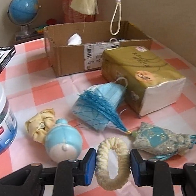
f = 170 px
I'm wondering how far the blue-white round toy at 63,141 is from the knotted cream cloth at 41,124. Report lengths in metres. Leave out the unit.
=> 0.062
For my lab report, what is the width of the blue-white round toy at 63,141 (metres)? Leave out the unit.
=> 0.045
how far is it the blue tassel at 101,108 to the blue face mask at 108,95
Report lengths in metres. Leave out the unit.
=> 0.029
